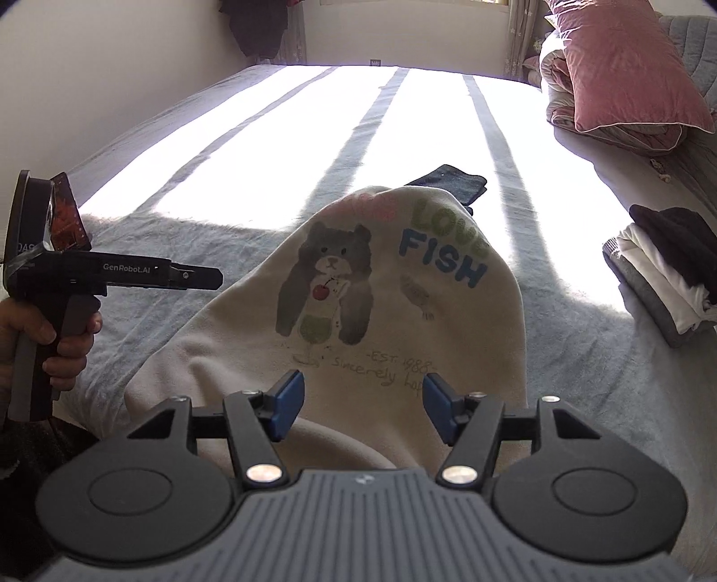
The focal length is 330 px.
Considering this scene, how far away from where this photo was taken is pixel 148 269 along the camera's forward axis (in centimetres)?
20.4

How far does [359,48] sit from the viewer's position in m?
2.096

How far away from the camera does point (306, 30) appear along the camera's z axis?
6.743 ft

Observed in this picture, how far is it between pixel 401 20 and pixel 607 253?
2500 mm

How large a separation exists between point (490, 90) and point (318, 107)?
68.3cm

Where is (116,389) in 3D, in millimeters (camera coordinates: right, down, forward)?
(-258, 97, 271)

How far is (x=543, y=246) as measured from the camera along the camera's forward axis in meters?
0.402

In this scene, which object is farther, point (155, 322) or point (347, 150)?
point (347, 150)

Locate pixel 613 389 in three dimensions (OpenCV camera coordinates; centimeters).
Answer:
(24.9, 9.2, 25.2)

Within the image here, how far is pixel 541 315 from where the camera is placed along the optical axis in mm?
321

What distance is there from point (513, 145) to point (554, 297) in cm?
46.7

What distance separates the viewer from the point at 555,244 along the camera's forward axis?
15.90 inches

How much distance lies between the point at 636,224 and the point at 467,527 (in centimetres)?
45.8

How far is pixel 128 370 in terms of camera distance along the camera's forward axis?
28.7 cm

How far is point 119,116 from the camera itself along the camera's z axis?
1.310m

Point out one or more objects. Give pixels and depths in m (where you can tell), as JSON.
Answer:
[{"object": "wide bed", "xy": [314, 134], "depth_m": 0.679}, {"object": "cream cotton sweatshirt", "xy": [359, 305]}]

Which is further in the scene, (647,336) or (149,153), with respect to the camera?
(149,153)

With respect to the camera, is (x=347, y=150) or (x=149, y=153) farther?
(x=149, y=153)
